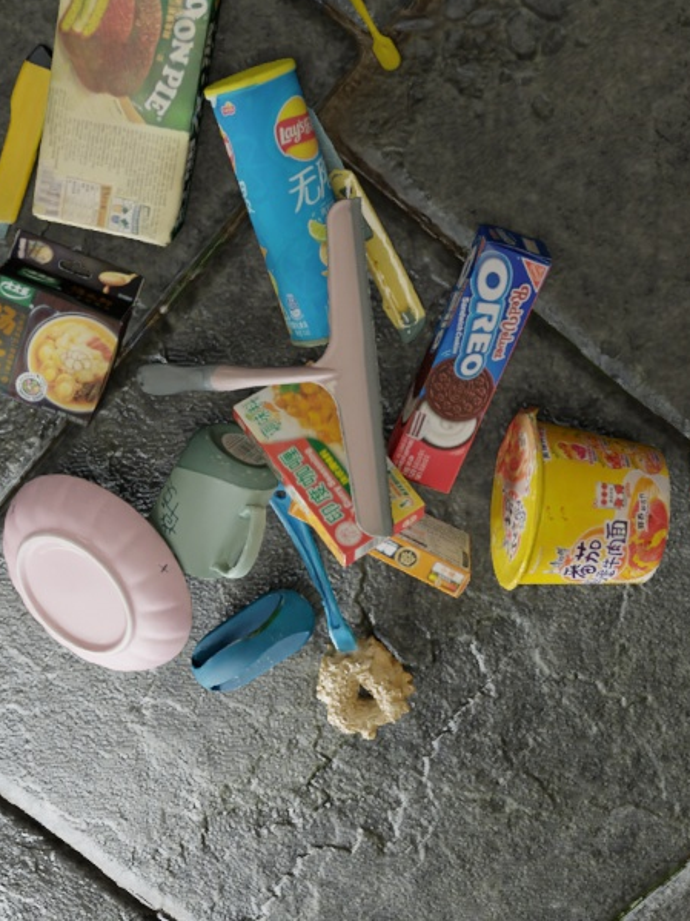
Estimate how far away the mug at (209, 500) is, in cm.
114.7
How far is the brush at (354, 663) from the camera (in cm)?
120.6
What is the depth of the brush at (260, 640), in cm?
118.8
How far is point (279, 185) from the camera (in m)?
1.04
